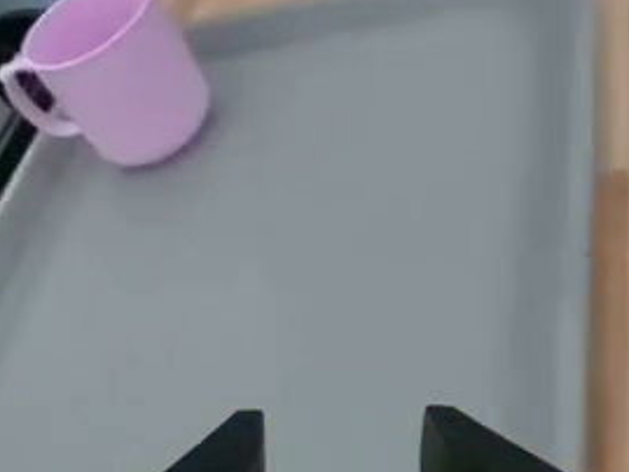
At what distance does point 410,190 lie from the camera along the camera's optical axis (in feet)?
1.272

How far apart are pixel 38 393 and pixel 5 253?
0.117 meters

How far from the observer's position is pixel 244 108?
487 millimetres

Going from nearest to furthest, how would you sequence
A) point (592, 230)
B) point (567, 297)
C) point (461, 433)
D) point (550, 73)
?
point (461, 433)
point (567, 297)
point (592, 230)
point (550, 73)

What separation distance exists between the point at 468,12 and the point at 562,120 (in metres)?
0.118

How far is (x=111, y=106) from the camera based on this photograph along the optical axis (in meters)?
0.444

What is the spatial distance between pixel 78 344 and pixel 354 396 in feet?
0.541

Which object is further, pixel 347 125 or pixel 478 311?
pixel 347 125

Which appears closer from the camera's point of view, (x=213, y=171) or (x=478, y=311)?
(x=478, y=311)

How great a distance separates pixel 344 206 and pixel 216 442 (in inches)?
12.22

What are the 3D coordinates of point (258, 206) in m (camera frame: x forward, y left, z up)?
(0.421, 0.031, 0.015)

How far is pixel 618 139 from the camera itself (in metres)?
0.366

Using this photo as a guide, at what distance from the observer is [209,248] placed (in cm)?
41.4

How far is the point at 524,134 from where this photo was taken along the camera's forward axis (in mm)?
386

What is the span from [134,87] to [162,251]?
0.315ft

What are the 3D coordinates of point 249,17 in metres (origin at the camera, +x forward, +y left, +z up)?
(0.525, 0.045, 0.146)

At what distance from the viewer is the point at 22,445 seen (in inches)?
14.43

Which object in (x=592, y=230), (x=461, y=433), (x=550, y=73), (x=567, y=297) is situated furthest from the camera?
(x=550, y=73)

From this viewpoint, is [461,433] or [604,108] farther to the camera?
[604,108]

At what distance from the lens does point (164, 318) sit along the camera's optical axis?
0.390 metres

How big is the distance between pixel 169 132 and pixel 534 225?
0.228m

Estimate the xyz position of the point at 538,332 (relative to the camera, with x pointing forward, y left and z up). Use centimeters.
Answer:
(31.1, -9.1, -4.0)

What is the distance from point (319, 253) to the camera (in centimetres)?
38.2
